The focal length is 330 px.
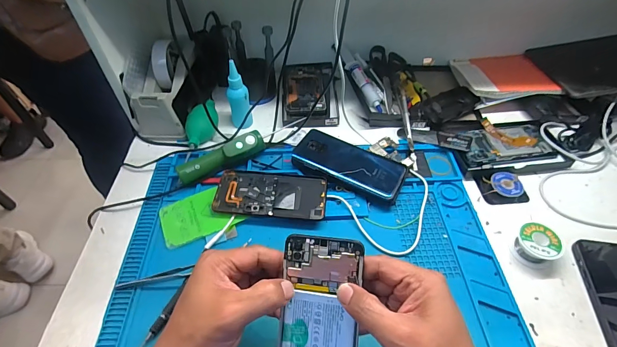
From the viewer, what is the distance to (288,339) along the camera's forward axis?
11.91 inches

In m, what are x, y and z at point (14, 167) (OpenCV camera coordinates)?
(-1.362, -0.029, 1.527)

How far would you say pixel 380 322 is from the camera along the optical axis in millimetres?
248

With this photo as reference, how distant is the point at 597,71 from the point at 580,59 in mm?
54

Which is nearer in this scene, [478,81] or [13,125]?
[478,81]

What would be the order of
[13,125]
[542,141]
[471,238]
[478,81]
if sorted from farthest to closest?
[13,125] > [478,81] > [542,141] > [471,238]

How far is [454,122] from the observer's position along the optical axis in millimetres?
584

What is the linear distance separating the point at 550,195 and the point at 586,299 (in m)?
0.163

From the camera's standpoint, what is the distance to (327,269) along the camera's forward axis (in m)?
0.300

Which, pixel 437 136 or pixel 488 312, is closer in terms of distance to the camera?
pixel 488 312

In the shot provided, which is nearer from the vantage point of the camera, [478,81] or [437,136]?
[437,136]

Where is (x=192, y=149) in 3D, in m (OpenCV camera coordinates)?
(-0.186, -0.038, 0.527)

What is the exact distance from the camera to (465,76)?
63.2 centimetres

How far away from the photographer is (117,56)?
495mm

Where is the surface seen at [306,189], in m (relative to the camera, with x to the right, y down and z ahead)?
(-0.003, 0.023, 0.481)

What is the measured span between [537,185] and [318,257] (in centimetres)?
41.0

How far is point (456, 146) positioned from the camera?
0.531 metres

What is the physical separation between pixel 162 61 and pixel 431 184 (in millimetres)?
491

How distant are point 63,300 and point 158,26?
46.0cm

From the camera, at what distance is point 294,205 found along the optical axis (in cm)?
46.4

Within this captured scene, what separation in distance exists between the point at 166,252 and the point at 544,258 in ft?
1.570

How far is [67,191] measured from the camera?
1.431 meters

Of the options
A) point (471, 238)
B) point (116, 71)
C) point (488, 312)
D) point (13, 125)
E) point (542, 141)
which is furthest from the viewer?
point (13, 125)
